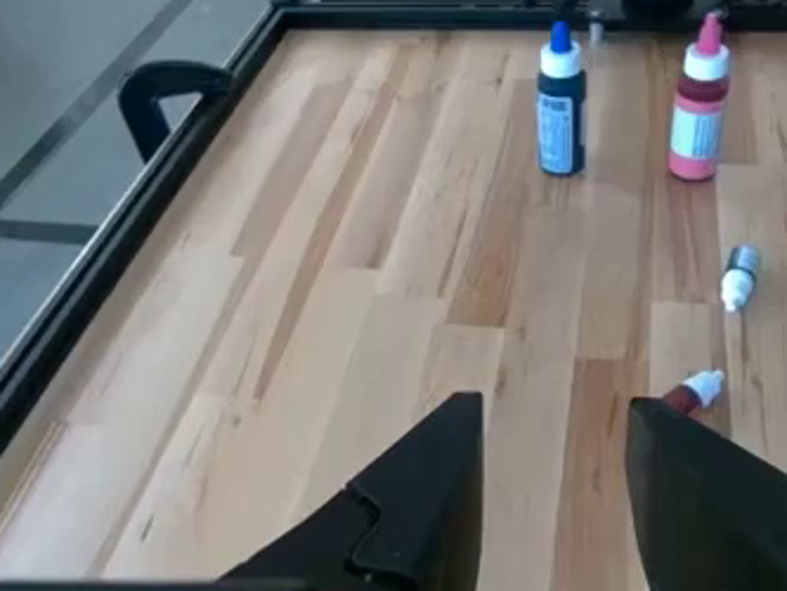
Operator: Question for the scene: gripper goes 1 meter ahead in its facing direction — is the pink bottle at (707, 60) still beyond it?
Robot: Nope
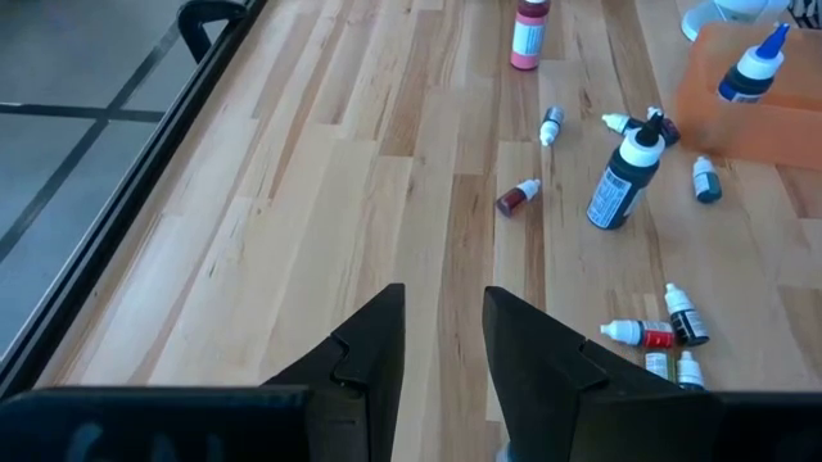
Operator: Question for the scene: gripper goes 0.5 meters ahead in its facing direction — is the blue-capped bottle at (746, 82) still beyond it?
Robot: Nope
